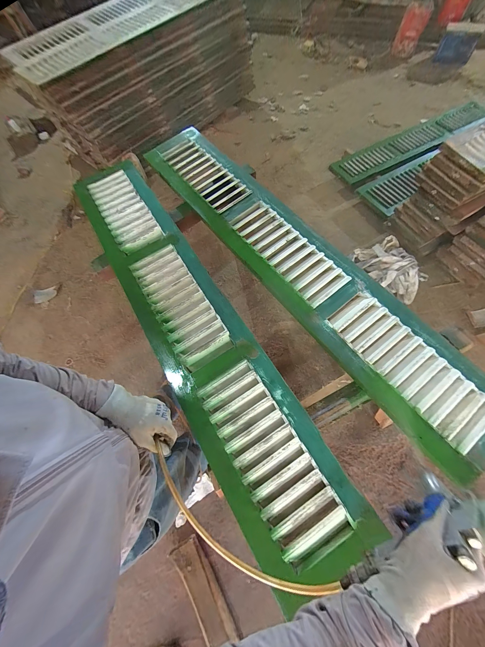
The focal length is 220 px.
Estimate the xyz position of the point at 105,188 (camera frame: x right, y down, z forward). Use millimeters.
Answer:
(-611, -600, 998)

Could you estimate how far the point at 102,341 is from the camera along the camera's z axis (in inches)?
60.03

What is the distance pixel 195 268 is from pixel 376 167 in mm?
1809

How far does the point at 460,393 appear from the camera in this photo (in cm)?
61.9

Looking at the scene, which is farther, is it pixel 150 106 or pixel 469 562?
pixel 150 106

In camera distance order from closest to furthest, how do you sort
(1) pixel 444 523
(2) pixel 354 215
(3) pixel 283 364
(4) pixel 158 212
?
1. (1) pixel 444 523
2. (4) pixel 158 212
3. (3) pixel 283 364
4. (2) pixel 354 215

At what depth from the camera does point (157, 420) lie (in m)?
0.42

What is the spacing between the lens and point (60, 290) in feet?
5.67

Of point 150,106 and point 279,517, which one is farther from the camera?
point 150,106

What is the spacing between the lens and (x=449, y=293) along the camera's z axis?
1.45 meters

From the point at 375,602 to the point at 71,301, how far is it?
2.11 metres

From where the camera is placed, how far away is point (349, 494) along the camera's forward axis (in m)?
0.53

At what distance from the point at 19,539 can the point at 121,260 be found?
0.86 meters

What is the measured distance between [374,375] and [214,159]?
1.06 metres

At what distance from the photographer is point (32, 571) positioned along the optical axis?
161 mm

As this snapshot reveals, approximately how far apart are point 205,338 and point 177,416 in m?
0.77

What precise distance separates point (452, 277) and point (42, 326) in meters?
2.83

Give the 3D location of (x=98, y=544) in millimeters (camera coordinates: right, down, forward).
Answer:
(-142, 217, 221)

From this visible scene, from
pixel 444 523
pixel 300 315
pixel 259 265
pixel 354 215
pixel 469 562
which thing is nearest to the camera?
pixel 469 562

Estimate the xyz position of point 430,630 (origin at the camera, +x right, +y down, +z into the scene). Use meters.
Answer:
(0.759, 1.239, 0.908)

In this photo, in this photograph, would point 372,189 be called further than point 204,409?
Yes

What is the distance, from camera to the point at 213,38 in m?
1.74

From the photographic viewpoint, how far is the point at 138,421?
406 millimetres
